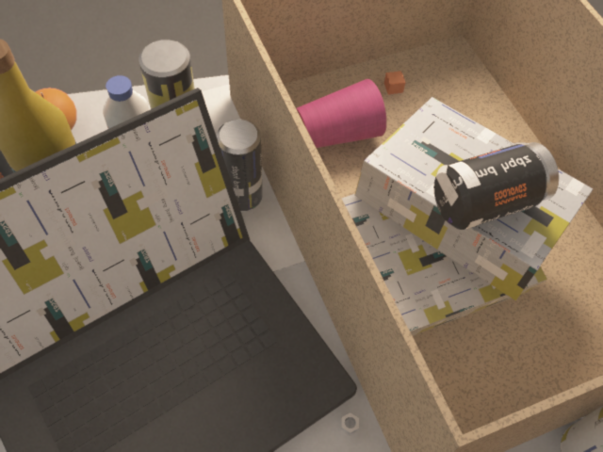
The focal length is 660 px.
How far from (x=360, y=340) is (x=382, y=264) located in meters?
0.102

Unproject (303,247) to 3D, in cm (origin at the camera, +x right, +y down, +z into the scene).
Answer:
(0.3, 2.7, 83.1)

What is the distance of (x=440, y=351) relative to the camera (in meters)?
0.791

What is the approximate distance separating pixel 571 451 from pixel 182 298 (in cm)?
47.2

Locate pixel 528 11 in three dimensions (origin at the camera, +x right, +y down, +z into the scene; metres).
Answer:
(0.307, -0.291, 0.896)

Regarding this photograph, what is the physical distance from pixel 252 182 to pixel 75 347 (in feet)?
0.944

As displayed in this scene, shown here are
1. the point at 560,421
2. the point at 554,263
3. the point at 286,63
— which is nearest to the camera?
the point at 560,421

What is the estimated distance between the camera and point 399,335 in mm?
578

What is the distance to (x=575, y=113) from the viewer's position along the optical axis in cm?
86.9

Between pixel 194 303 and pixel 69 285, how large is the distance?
147 millimetres

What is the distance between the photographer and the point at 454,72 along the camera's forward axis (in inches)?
40.37

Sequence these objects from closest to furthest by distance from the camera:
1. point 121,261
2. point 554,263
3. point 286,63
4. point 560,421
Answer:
point 560,421 → point 121,261 → point 554,263 → point 286,63

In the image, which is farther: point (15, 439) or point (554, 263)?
point (554, 263)

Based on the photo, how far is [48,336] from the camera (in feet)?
2.470

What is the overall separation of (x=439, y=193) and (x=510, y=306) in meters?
0.220

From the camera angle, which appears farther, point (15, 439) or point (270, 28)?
point (270, 28)

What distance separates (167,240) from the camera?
30.73 inches

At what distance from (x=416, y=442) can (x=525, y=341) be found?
246 millimetres

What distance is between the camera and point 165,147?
0.722m

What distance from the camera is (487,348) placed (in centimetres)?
79.4

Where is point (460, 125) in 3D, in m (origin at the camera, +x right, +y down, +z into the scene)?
(0.192, -0.122, 0.800)

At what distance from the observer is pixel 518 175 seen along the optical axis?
0.663 metres
